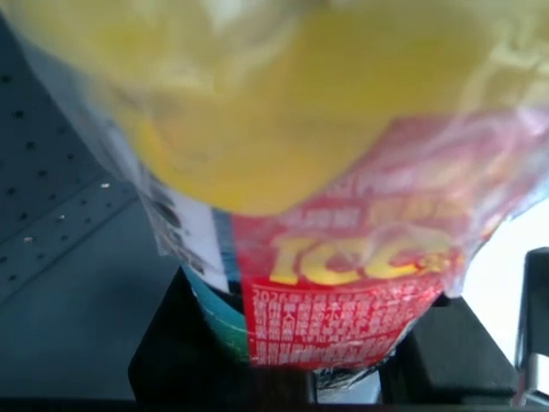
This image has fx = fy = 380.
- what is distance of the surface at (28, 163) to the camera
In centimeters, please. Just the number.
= 27.4
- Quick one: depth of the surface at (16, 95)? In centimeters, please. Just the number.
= 24.7
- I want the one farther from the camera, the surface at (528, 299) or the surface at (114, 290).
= surface at (528, 299)
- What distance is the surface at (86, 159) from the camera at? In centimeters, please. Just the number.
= 32.2
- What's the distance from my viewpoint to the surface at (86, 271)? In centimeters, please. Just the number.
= 34.5
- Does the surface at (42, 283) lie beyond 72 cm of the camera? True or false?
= False
